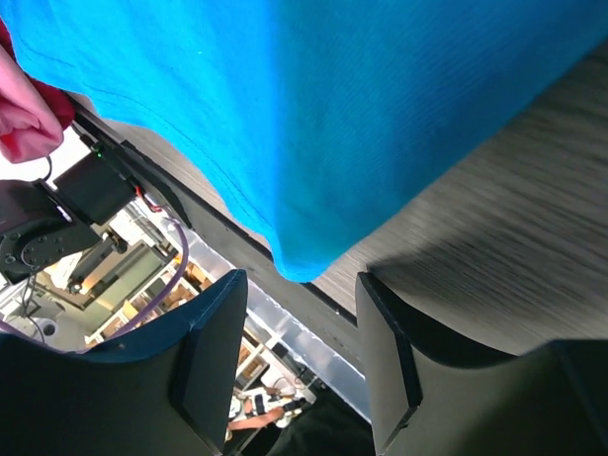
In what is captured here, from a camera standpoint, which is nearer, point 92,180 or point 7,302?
point 92,180

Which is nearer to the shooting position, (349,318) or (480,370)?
(480,370)

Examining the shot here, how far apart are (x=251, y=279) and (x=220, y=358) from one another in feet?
0.873

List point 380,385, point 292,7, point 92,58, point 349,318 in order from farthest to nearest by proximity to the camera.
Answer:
point 349,318
point 92,58
point 380,385
point 292,7

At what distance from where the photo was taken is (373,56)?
0.215 ft

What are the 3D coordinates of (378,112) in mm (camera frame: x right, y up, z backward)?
(14, 22, -74)

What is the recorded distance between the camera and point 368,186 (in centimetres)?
9.4

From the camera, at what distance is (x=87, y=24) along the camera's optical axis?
136 millimetres

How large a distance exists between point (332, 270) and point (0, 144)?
0.341m

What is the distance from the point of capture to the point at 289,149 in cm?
10.2

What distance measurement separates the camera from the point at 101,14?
0.125 m

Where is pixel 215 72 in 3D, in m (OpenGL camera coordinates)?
(-0.023, 0.041, -0.102)

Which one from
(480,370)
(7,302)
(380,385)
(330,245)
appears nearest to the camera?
(480,370)

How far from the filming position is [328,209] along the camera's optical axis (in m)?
0.113

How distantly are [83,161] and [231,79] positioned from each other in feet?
1.131

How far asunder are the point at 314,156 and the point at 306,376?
2.951 ft

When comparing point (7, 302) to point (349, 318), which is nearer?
point (349, 318)

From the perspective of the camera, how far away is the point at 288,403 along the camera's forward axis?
925 mm

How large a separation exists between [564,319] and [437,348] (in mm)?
32

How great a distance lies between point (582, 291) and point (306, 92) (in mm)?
67

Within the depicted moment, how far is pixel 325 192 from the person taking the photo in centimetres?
10.7

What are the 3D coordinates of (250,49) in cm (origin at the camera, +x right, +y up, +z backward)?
(-1.2, 3.9, -8.5)

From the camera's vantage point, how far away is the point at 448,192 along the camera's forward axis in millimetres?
77
